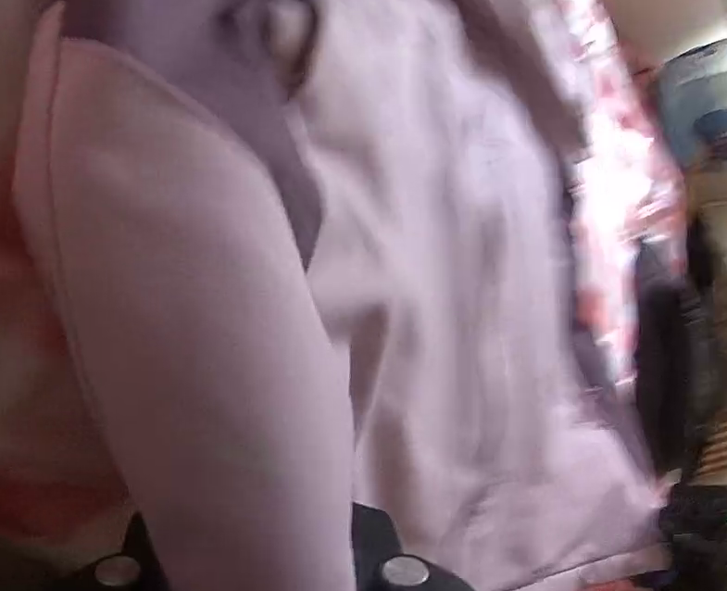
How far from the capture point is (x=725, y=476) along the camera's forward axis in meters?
1.428

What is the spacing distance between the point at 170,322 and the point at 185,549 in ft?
0.087

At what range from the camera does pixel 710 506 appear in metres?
0.504

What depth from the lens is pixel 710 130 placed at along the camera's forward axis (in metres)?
1.421

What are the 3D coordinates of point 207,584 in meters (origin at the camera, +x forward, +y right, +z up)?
(0.059, -0.017, -0.034)

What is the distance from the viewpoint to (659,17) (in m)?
1.264

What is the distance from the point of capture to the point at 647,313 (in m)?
0.859

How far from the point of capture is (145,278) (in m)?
0.060

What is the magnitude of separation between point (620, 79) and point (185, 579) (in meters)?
1.348

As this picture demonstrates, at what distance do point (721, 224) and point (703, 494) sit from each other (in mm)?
1610

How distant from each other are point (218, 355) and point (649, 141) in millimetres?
1463

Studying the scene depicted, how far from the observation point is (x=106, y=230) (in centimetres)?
6.0

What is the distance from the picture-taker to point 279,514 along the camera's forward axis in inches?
2.39

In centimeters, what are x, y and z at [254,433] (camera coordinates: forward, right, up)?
(6.1, -1.2, -1.5)

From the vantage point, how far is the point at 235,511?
0.059 m

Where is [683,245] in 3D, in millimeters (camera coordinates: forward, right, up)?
(1386, 874, 142)
